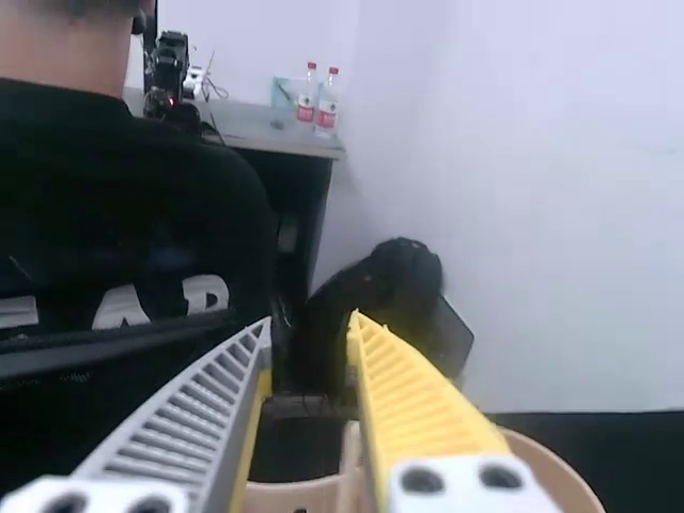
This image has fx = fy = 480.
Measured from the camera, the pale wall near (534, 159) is 775 mm away.
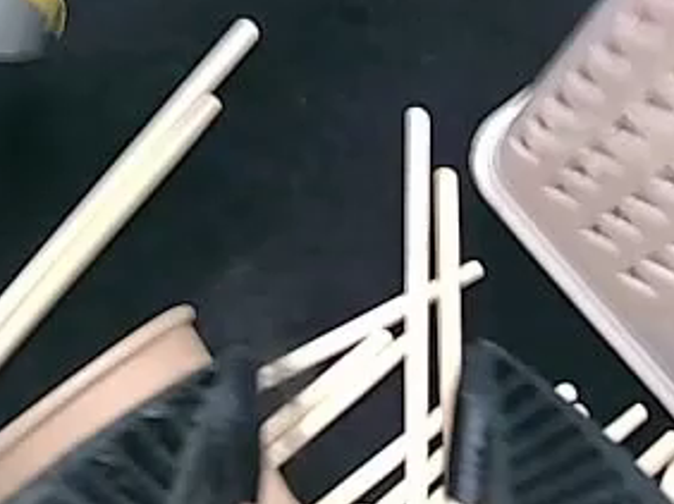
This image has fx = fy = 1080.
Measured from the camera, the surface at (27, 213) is 299 mm away.
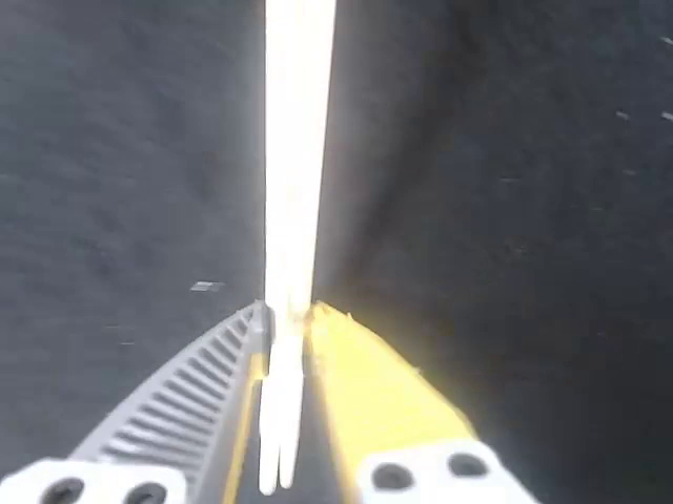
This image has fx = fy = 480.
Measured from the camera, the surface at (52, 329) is 192 mm away.
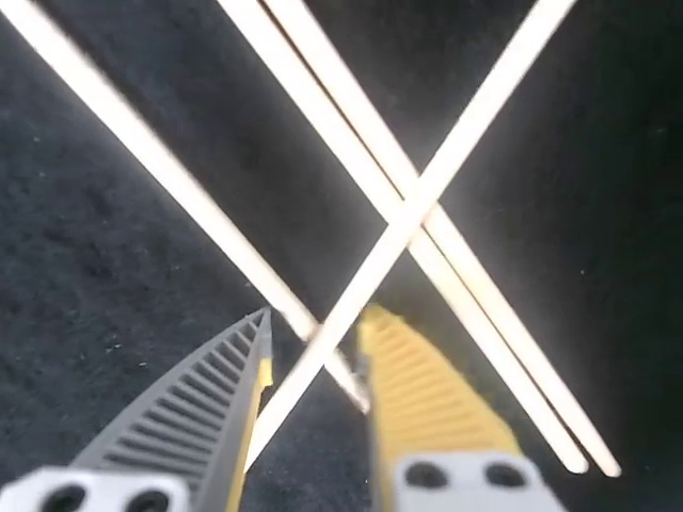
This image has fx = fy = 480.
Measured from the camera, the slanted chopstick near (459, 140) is 107 mm away.
